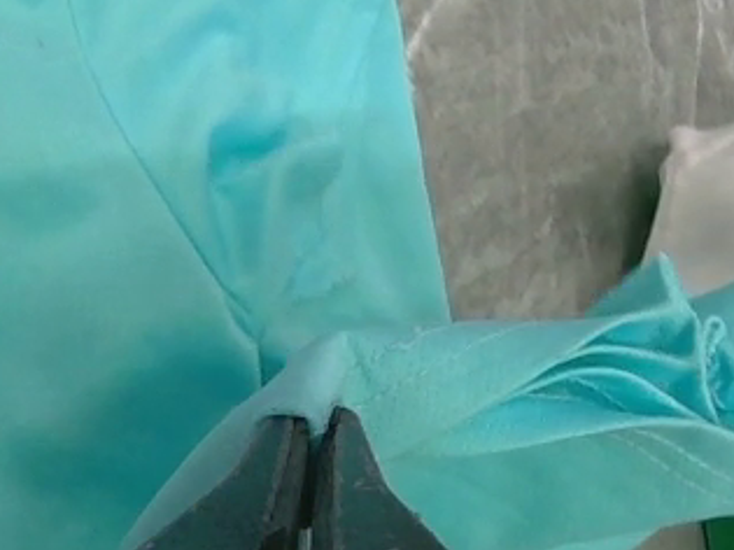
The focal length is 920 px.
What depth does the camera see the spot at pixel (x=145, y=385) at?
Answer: roughly 27.6 cm
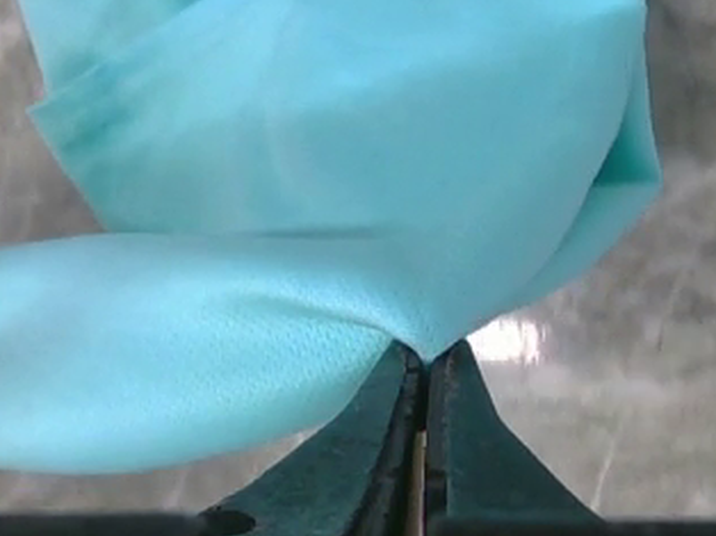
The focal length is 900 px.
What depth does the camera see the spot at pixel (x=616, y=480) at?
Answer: roughly 31.5 cm
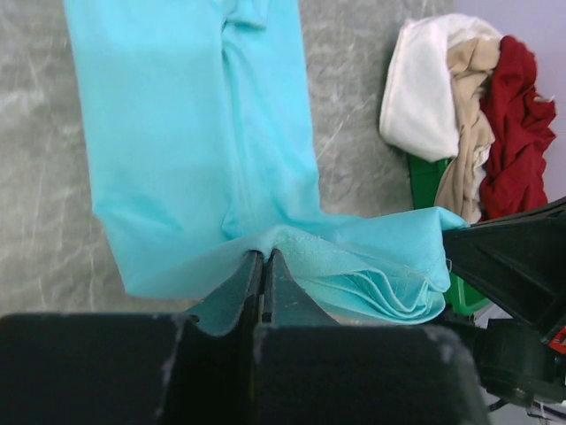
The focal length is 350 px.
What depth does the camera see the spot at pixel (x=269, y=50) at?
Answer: roughly 34.7 cm
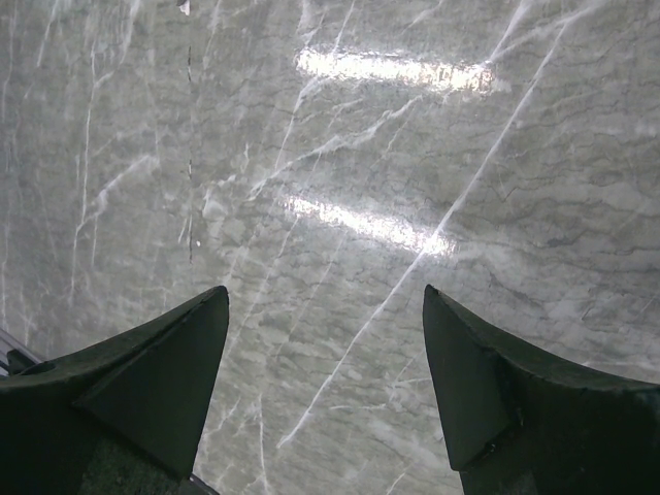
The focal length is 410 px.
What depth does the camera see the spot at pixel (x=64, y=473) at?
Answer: roughly 6.5 cm
